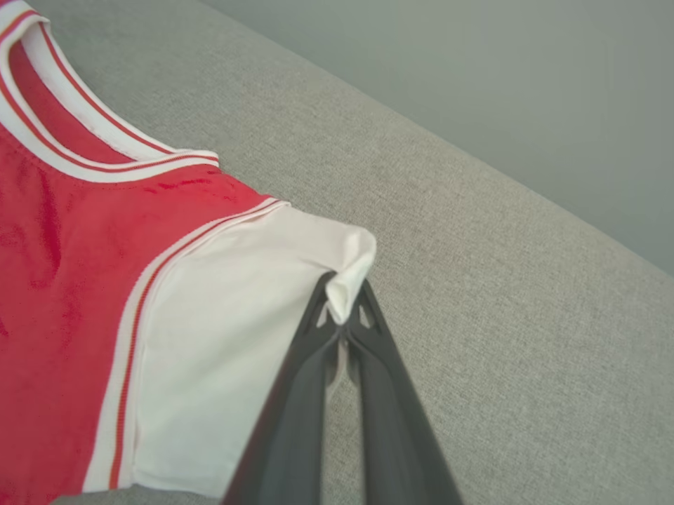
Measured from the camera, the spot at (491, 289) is 24.2 cm away.
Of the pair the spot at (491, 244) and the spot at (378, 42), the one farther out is the spot at (378, 42).
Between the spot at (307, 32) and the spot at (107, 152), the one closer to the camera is the spot at (107, 152).
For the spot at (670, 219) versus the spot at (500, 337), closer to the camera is the spot at (500, 337).
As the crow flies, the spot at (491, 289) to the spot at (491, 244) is 3.8 cm.
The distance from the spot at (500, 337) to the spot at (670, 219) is 39.6 cm.
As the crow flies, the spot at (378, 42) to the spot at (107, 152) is 41.1 cm.
